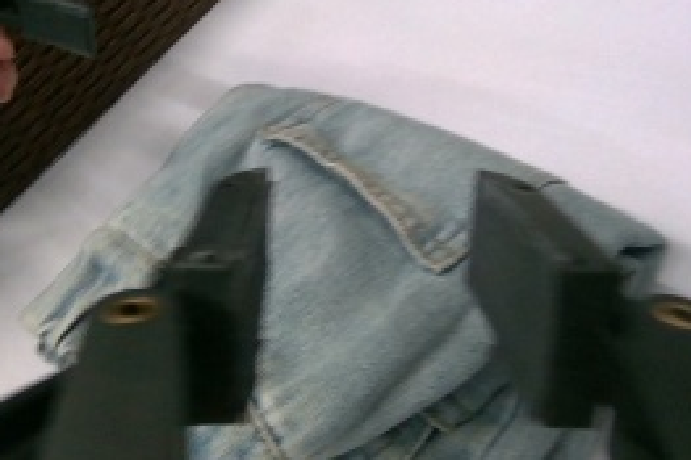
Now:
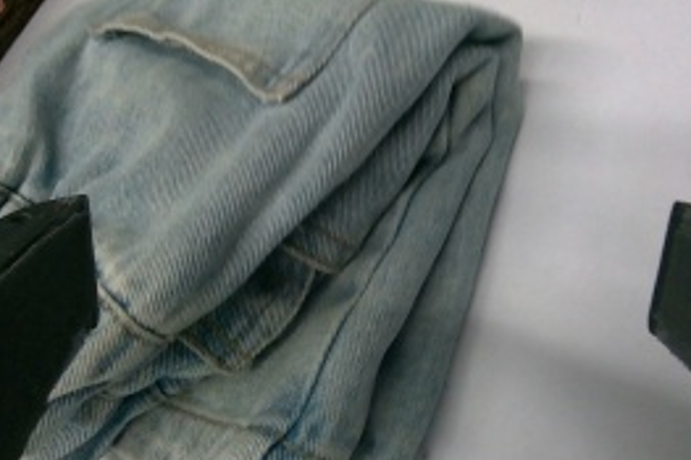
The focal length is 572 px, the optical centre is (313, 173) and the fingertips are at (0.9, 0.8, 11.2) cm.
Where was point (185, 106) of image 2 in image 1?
[344, 244]
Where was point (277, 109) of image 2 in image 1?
[432, 277]
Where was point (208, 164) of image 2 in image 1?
[360, 310]
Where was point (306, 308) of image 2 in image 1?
[416, 457]
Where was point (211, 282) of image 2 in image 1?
[351, 432]
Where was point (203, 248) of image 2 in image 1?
[353, 404]
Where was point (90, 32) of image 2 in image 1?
[258, 134]
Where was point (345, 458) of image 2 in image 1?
out of view
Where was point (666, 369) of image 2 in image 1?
out of view
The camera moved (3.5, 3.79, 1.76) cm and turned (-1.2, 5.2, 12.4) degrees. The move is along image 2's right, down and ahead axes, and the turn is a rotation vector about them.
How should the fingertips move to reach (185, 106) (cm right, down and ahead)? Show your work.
In image 1: (344, 244)
Lens distortion: small
Corrected for the turn = (344, 244) rotated by (1.2, -5.2, -12.4) degrees = (306, 229)
Disparity in y = 229 − 106 = 123 px
Pixels from centre = 229 − 173 = 56 px
Depth = (focal length × move down − pixels from centre × move ahead) ÷ disparity = (572 × 3.79 − 56 × 1.76) ÷ 123 = (2167.88 − 98.56) ÷ 123 = 2069.32 ÷ 123 = 16.8 cm
Right of the camera = (x − centre x) × depth ÷ focal length = (185 − 313) × 16.8 ÷ 572 = -3.8 cm
Down from the camera = (y − centre y) × depth ÷ focal length = (106 − 173) × 16.8 ÷ 572 = -2.0 cm
Offset = (right, down, depth) − fingertips = (-3.8, -2.0, 16.8) − (0.9, 0.8, 11.2) = (-4.7, -2.8, 5.6) cm
Would closing now pinch that exact spot? no
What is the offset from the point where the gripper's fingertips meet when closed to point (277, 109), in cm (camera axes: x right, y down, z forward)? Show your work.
In image 1: (432, 277)
Lens distortion: small
Corrected for the turn = (432, 277) rotated by (1.2, -5.2, -12.4) degrees = (397, 241)
Disparity in y = 241 − 109 = 132 px
Pixels from centre = 241 − 173 = 68 px
Depth = (focal length × move down − pixels from centre × move ahead) ÷ disparity = (572 × 3.79 − 68 × 1.76) ÷ 132 = (2167.88 − 119.68) ÷ 132 = 2048.2 ÷ 132 = 15.5 cm
Right of the camera = (x − centre x) × depth ÷ focal length = (277 − 313) × 15.5 ÷ 572 = -1.0 cm
Down from the camera = (y − centre y) × depth ÷ focal length = (109 − 173) × 15.5 ÷ 572 = -1.7 cm
Offset = (right, down, depth) − fingertips = (-1.0, -1.7, 15.5) − (0.9, 0.8, 11.2) = (-1.9, -2.5, 4.3) cm
Would closing now pinch that exact spot? no
